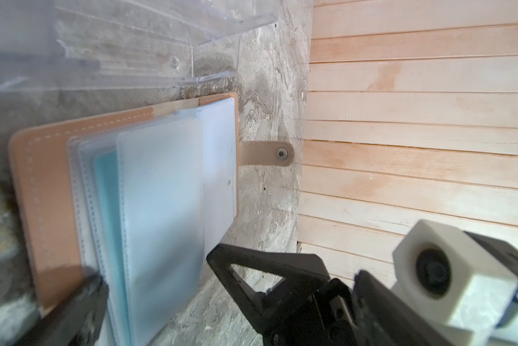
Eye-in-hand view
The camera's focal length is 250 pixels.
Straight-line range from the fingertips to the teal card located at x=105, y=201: 54 millimetres.
